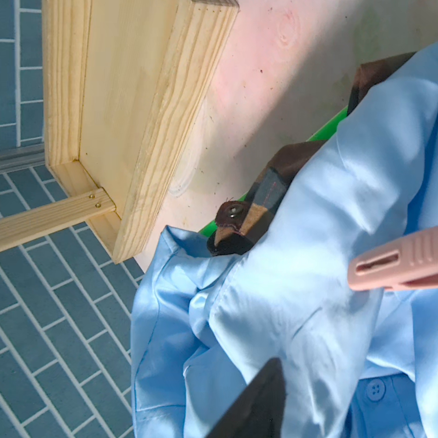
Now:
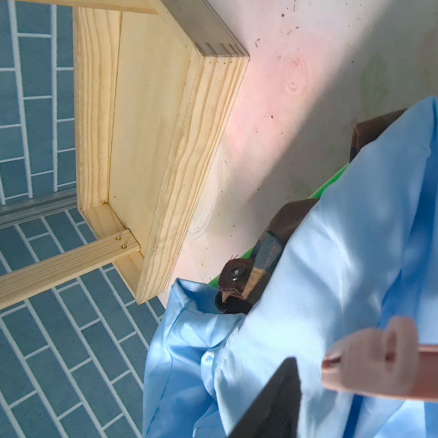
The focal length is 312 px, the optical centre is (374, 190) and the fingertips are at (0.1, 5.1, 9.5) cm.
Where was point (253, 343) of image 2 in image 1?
[262, 272]
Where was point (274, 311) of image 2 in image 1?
[286, 240]
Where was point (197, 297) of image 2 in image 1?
[186, 244]
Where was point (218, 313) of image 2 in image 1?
[210, 256]
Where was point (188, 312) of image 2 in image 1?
[178, 257]
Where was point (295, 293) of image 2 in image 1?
[309, 221]
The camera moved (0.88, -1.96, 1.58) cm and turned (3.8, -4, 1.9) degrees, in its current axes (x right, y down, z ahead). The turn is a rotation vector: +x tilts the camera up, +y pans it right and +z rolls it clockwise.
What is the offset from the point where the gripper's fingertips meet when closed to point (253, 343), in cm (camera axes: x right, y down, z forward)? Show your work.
Same point in image 1: (262, 272)
Lens distortion: small
Corrected for the turn = (262, 272) rotated by (-3.8, 4, -1.9) degrees = (287, 296)
Shift in y = 296 - 343 = -47 px
Pixels from centre = 296 - 190 = 106 px
Depth = (focal length * move down - pixels from centre * move ahead) / shift = (312 * (-1.96) - 106 * 1.58) / (-47) = (-611.52 - 167.48) / (-47) = -779 / (-47) = 16.6 cm
Right of the camera ≈ -6.5 cm
Down from the camera ≈ 7.6 cm
Offset = (right, down, depth) - fingertips = (-6.5, 7.6, 16.6) - (0.1, 5.1, 9.5) = (-6.6, 2.5, 7.1) cm
Between the fingers? no
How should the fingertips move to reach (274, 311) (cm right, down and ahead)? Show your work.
Same point in image 1: (286, 240)
Lens distortion: small, but non-square pixels can throw off triangulation
Depth by eye ≈ 14.2 cm
Right of the camera ≈ -4.6 cm
Down from the camera ≈ 5.1 cm
Offset = (right, down, depth) - fingertips = (-4.6, 5.1, 14.2) - (0.1, 5.1, 9.5) = (-4.7, 0.0, 4.7) cm
Between the fingers? no
